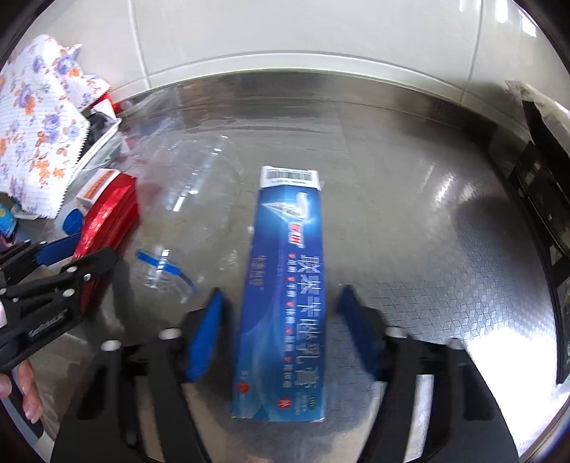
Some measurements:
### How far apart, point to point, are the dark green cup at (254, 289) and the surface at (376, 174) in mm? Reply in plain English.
I can't tell, because I don't see any dark green cup.

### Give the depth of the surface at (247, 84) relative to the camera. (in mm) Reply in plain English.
The depth at the surface at (247, 84) is 284mm.

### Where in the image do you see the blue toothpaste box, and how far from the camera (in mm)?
(285, 285), 101mm

